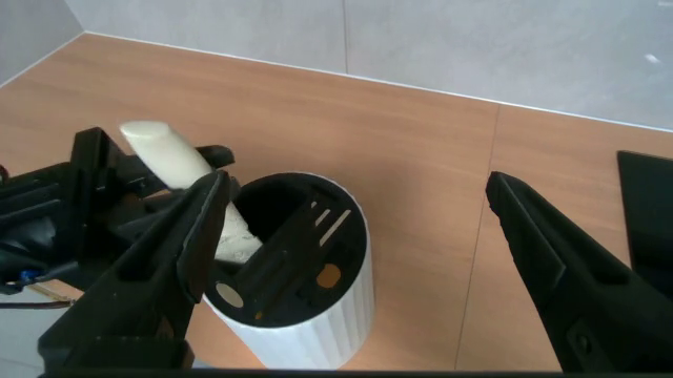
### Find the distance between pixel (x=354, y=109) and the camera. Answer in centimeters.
That's 70.1 cm.

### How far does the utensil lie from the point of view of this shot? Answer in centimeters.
Depth: 22.9 cm.

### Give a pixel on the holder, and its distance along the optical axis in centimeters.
(x=315, y=294), 27.1 cm

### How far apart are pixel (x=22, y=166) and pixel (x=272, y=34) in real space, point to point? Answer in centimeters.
It comes to 58.1 cm.

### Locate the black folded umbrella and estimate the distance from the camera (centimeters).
I don't see a black folded umbrella.

